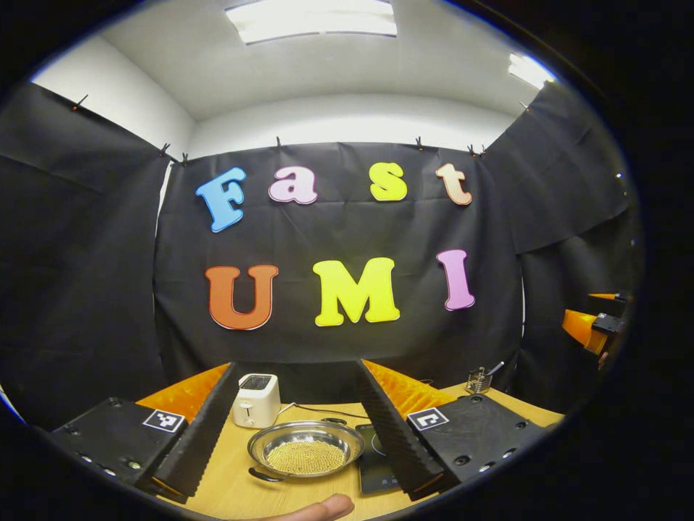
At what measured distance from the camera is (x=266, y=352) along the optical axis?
821mm

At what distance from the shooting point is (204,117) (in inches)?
61.40

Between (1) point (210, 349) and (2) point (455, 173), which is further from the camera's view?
(2) point (455, 173)

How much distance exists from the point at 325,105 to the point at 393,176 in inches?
46.44

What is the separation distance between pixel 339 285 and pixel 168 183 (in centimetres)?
112.6

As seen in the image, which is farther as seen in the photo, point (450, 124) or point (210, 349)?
point (450, 124)

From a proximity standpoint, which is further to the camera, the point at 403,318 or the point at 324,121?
the point at 324,121

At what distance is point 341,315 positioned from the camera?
91.6 centimetres

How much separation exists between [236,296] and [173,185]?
81.1cm

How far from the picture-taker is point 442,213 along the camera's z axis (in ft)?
3.473

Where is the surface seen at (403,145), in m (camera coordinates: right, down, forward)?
(0.370, -0.758, 1.191)

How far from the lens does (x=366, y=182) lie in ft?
3.553

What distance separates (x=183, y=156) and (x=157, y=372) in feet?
4.433

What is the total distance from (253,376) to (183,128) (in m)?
2.363

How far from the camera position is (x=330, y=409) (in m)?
0.653

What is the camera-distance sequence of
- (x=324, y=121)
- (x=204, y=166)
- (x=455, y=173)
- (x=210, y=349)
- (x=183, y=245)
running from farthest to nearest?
1. (x=324, y=121)
2. (x=455, y=173)
3. (x=204, y=166)
4. (x=183, y=245)
5. (x=210, y=349)

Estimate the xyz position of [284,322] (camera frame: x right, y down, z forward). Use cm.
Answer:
(-24.4, 28.3, 87.2)

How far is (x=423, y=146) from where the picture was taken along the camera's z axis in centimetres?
120.0

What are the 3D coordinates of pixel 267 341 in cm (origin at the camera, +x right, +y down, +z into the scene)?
(-30.9, 37.1, 83.6)

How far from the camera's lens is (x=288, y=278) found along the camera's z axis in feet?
3.019

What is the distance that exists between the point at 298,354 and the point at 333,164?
102.4 centimetres

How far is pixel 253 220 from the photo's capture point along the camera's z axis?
0.959 m

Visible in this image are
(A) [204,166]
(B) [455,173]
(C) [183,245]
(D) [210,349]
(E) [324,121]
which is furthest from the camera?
(E) [324,121]
